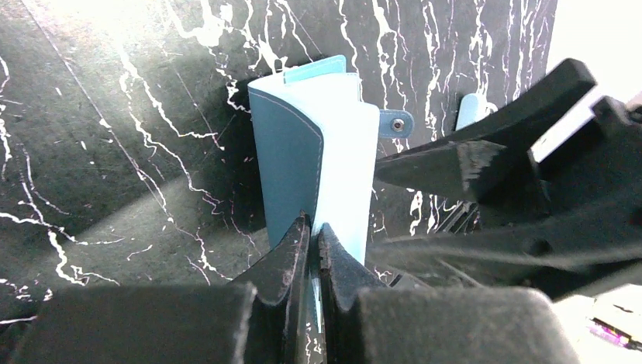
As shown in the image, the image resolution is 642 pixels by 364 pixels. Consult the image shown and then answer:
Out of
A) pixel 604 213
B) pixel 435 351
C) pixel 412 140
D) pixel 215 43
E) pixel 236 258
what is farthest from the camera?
pixel 412 140

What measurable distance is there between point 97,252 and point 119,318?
0.517 feet

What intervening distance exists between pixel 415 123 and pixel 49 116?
27.8cm

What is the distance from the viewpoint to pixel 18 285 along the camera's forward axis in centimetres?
14.1

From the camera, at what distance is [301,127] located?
0.137m

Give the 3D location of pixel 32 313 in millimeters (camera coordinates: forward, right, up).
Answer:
(148, -130, -59)

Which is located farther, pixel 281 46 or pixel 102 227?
pixel 281 46

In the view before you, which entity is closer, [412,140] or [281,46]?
[281,46]

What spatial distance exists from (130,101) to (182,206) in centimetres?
6.1

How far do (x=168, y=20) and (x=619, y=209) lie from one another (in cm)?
19.8

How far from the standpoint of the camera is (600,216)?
124 millimetres

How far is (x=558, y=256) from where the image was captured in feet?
0.423

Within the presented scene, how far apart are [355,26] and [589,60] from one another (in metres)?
0.499

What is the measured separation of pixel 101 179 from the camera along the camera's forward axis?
0.151m

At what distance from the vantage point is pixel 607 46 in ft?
1.637

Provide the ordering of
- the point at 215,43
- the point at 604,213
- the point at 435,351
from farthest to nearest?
the point at 215,43 → the point at 604,213 → the point at 435,351

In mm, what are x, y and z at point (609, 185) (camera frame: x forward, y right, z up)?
(142, 123, -1)

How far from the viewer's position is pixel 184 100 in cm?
16.6

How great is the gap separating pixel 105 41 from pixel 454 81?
12.41 inches

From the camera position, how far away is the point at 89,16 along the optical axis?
0.429ft

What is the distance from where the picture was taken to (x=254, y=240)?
22.7cm

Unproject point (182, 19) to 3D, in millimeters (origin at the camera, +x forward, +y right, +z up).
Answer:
(155, -64, 75)

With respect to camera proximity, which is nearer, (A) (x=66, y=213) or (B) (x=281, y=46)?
(A) (x=66, y=213)
